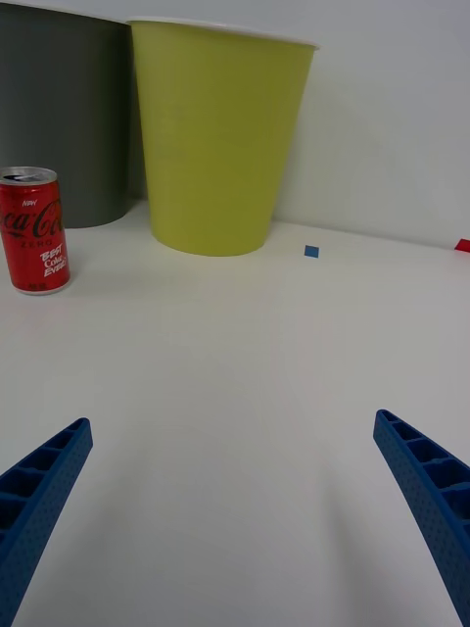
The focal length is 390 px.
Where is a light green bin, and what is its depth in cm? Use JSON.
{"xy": [219, 137], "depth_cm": 39.0}
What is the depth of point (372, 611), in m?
0.169
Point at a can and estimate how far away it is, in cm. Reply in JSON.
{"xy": [32, 244], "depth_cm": 32.6}
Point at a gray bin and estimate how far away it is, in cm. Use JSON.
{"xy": [63, 118], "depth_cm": 42.0}
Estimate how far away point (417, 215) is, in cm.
57.5
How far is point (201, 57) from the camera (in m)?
0.345
